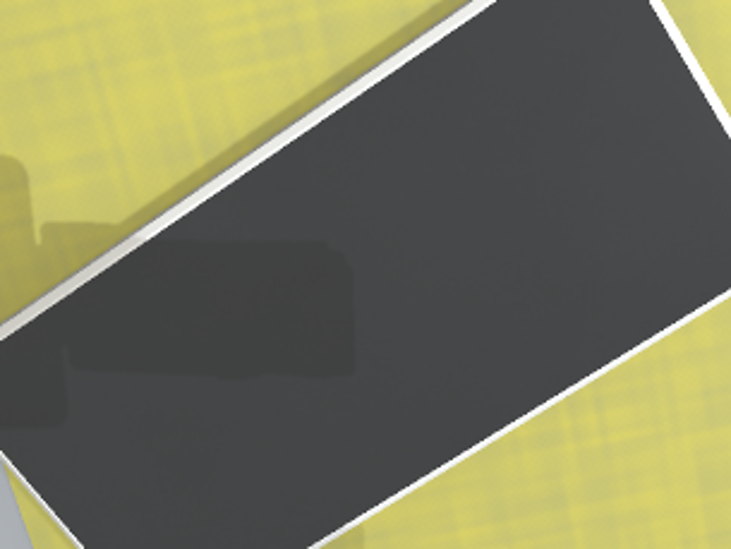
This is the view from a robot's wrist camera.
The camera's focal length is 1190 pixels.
Operator: Given 300 mm, is pixel (307, 29) nearer the camera than that?
Robot: yes
Operator: Please tell me the depth of the phone seen at (379, 286) as seen from the camera.
Robot: 218 mm
Operator: Pixel (329, 80) is how far from the camera?
Robot: 216 mm
Operator: Could you tell me how far apart pixel (307, 29) and the phone seen at (379, 286) really are?
Robot: 48 mm
Operator: Based on this photo, what's the distance between pixel (329, 80) and pixel (310, 336)?
Robot: 47 mm
